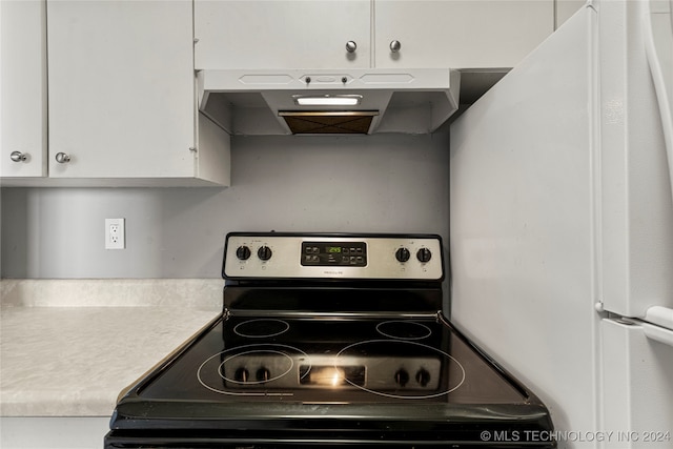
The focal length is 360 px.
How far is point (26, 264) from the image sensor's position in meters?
1.33

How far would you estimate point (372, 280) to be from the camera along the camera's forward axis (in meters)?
1.19

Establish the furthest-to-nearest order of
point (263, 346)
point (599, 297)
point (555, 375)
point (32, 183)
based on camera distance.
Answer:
point (32, 183) → point (263, 346) → point (555, 375) → point (599, 297)

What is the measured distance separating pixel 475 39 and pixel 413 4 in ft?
0.61

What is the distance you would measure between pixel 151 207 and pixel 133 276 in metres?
0.26

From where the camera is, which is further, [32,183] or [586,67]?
[32,183]

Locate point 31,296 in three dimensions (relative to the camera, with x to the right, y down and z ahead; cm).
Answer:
(-110, 26, 132)

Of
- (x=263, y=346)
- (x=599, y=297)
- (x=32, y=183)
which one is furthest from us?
(x=32, y=183)

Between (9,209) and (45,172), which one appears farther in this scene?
(9,209)

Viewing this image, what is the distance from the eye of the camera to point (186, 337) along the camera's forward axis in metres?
1.01

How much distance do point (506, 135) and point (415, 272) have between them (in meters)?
0.55

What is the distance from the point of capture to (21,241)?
52.4 inches

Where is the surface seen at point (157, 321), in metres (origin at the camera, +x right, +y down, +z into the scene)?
(-0.56, 0.30, 1.14)

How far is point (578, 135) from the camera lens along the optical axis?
1.76 feet

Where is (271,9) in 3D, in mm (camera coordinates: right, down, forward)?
(-171, -567, 965)

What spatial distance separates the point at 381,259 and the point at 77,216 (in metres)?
1.11

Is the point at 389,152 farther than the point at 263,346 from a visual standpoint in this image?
Yes

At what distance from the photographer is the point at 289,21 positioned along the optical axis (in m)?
0.96

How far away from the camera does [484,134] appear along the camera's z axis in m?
0.92

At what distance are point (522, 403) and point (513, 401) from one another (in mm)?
14

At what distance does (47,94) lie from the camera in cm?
100

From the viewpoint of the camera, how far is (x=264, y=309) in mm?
1210

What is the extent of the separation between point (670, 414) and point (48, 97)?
1.45m
